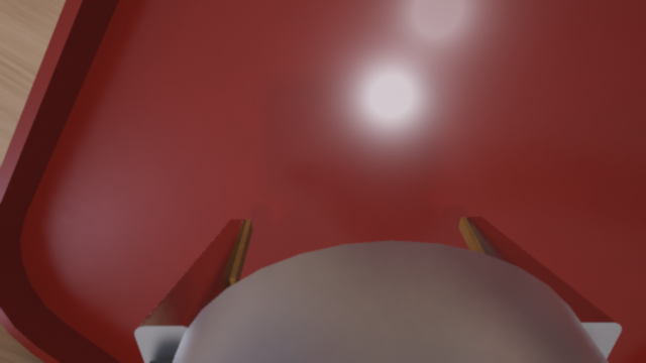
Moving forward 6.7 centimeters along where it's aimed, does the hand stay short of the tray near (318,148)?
no
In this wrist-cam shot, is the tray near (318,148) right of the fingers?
no
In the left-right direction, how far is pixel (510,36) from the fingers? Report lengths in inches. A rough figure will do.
2 inches to the right
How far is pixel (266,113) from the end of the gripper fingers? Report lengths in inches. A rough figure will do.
2 inches
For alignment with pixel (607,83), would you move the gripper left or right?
right
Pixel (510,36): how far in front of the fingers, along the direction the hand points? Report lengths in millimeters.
36 millimeters
